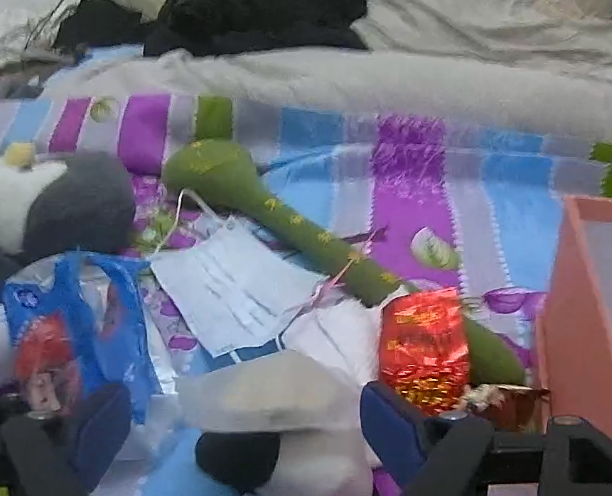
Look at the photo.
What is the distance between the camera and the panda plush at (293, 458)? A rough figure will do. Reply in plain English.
From the viewpoint of this photo, the panda plush at (293, 458) is 0.22 meters away.
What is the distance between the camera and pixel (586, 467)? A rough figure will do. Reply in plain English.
From the viewpoint of this photo, pixel (586, 467) is 0.09 meters away.
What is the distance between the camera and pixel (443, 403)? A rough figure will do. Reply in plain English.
From the viewpoint of this photo, pixel (443, 403) is 0.30 meters away.
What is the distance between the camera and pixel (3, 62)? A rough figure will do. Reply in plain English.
From the viewpoint of this photo, pixel (3, 62) is 1.59 meters away.
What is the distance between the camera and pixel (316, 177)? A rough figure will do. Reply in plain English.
From the viewpoint of this photo, pixel (316, 177) is 0.58 meters away.
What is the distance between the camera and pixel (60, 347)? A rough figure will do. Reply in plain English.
From the viewpoint of this photo, pixel (60, 347) is 0.31 meters away.
